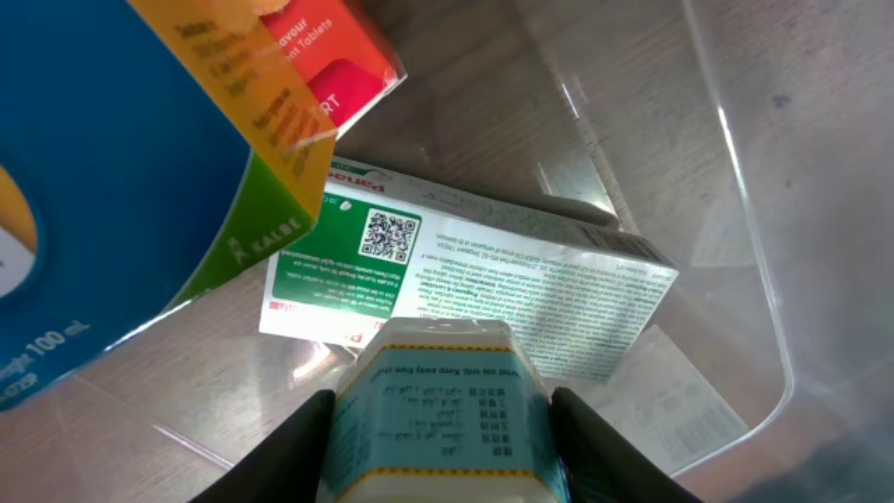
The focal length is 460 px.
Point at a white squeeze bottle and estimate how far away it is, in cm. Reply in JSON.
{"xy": [442, 438], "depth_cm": 6.8}
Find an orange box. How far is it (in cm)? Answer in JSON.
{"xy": [333, 44], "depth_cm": 8.7}
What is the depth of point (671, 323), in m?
0.20
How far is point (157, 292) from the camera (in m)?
0.06
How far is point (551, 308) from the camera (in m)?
0.14
